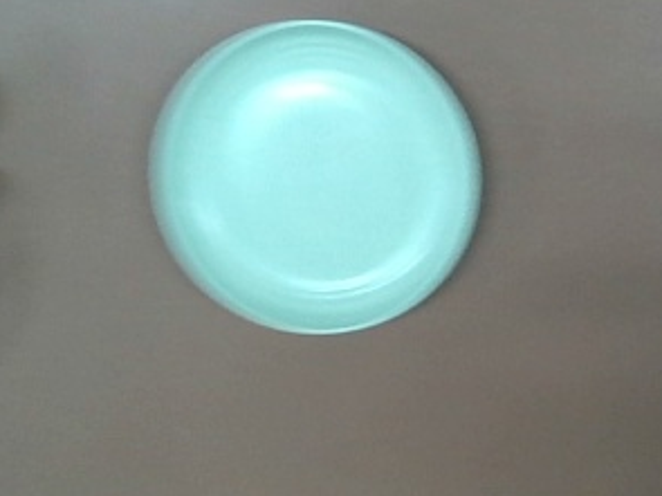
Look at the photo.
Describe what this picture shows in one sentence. A round, glossy, pale mint-green plate sits on a plain brownish-grey surface.
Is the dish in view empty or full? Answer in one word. Empty
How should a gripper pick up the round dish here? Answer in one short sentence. Grip it gently by the rim and keep it level.
What's the depth of the plate at [315, 173] in this frame (mm)? 565 mm
How far away from the viewer does the spot at [499, 221] sit (mm)? 563 mm
If you measured straight from the spot at [196, 481] to the plate at [315, 173] with a ruler, what would you get (mm)? 241 mm
